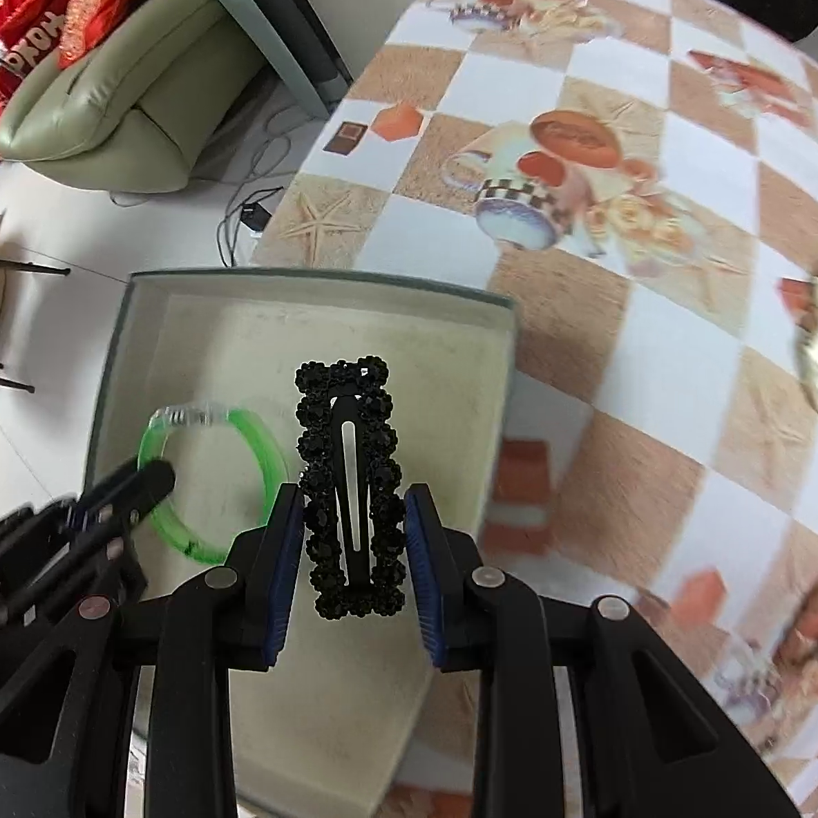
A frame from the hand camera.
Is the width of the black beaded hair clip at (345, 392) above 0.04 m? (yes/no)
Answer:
no
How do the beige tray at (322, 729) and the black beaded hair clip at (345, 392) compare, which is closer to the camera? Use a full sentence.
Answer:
Looking at the beige tray at (322, 729) and the black beaded hair clip at (345, 392), the camera sits closer to the black beaded hair clip.
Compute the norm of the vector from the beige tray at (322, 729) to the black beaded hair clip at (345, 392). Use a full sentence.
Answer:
In the real scene, the beige tray at (322, 729) and the black beaded hair clip at (345, 392) are separated by 18.9 cm, point to point.
